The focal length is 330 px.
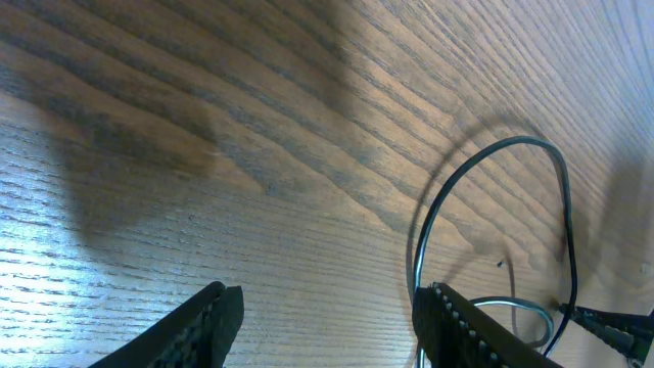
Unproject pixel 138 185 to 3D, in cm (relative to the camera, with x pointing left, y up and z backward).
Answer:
(6.6, 0.0, -11.4)

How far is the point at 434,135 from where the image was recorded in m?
0.18

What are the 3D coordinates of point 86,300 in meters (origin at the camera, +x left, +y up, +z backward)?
(0.084, -0.040, -0.114)

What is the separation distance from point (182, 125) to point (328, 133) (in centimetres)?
6.0

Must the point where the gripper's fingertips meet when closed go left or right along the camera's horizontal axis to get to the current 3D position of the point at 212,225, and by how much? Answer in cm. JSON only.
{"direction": "left", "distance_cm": 4.5}

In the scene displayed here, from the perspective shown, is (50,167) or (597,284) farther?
(597,284)

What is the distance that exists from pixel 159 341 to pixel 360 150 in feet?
0.38

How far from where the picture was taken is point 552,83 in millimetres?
229

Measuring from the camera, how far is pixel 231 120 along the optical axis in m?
0.12

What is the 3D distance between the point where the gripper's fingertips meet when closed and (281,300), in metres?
0.07

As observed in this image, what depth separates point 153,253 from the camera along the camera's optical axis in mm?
122

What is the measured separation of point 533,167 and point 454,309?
0.680ft

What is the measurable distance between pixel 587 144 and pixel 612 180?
0.271 ft

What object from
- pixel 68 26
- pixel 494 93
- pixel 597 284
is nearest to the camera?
pixel 68 26

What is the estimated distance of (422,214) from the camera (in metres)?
0.19

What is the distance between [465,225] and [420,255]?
0.137 ft

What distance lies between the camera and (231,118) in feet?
0.41

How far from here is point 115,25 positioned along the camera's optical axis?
0.10 meters

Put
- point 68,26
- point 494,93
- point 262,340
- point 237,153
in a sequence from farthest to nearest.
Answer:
1. point 494,93
2. point 262,340
3. point 237,153
4. point 68,26

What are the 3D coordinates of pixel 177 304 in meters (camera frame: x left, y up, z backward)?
(0.060, -0.047, -0.131)

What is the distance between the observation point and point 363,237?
0.568ft

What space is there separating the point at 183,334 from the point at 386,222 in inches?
4.96

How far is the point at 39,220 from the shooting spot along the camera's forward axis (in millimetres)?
102

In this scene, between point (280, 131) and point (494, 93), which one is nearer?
point (280, 131)

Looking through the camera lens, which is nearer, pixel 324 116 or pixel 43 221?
pixel 43 221

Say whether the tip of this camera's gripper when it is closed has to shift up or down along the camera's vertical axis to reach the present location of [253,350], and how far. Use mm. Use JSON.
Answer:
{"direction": "down", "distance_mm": 44}

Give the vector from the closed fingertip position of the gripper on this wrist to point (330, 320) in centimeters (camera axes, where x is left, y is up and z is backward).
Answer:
(-0.1, -3.8, -8.0)
